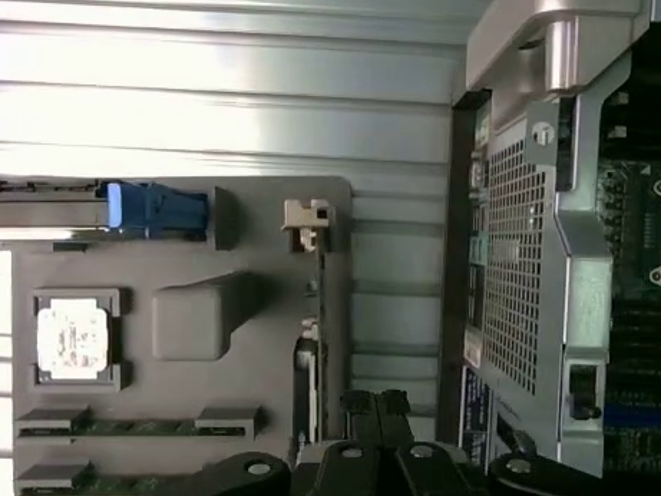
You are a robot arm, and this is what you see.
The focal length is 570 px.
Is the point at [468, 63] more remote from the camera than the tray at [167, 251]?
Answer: no
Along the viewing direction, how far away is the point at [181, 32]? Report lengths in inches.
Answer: About 14.6 in.
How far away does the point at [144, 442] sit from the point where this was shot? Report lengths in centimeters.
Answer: Close to 36.4 cm.
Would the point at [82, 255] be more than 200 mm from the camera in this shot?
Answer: yes
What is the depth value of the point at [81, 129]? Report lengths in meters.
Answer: Maybe 0.371 m.
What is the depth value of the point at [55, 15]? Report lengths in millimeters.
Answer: 370 mm, roughly.
